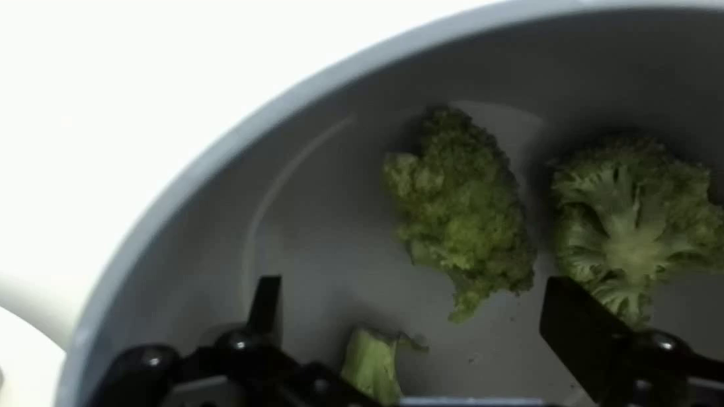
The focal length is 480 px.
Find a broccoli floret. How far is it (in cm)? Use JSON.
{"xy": [643, 230], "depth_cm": 16.4}
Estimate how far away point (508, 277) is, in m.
0.172
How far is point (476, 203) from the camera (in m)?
0.162
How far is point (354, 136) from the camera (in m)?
0.181
